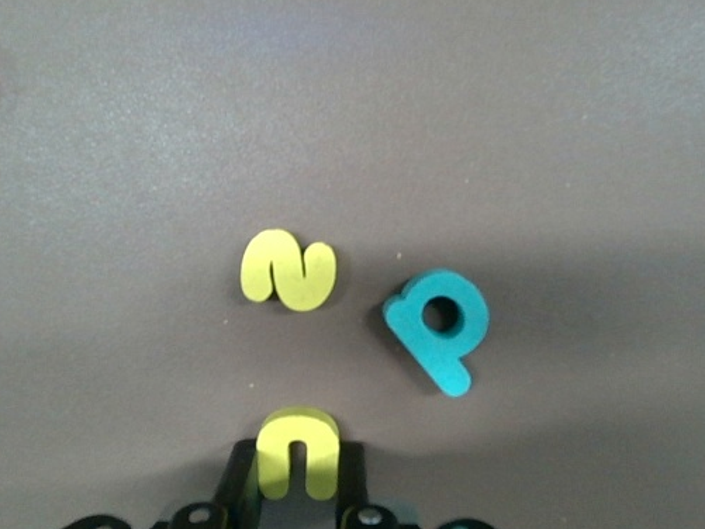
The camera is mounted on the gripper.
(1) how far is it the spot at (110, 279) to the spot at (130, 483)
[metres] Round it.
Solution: Somewhere around 0.06 metres.
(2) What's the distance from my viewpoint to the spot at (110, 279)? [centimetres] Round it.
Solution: Close to 15 centimetres.
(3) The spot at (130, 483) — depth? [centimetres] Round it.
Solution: Somewhere near 16 centimetres.
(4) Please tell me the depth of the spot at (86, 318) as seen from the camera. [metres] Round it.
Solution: Depth: 0.15 metres.
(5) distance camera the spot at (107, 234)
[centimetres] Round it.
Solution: Approximately 15 centimetres.
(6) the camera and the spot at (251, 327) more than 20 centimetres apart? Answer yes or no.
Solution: No
